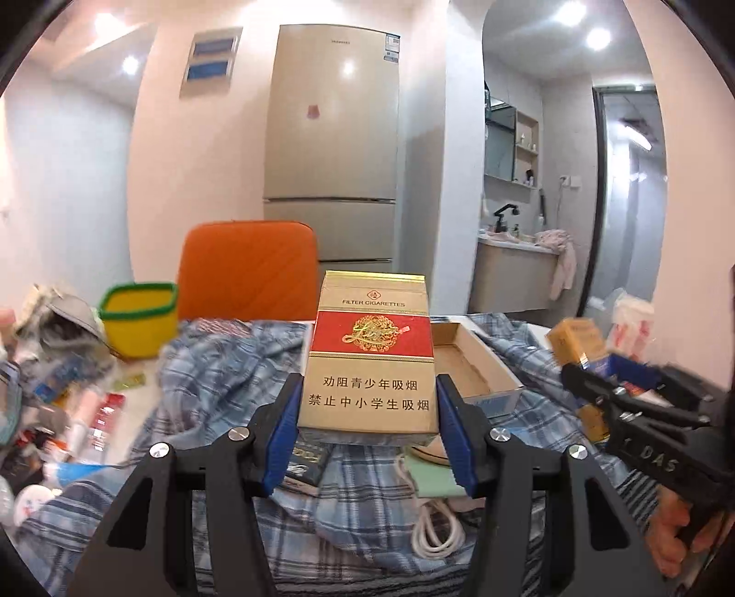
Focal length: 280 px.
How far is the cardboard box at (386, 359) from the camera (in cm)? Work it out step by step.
Physical span ≈ 5.4 cm
Edge pixels: (309, 355), (433, 362)
Span in pixels = √((433 − 309)² + (362 − 355)²) = 124 px
Distance from the camera = focal length × physical span / span in pixels = 280 × 5.4 / 124 = 12.2 cm
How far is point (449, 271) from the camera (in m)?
1.346
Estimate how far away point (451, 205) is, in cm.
122.9
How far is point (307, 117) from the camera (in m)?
0.872
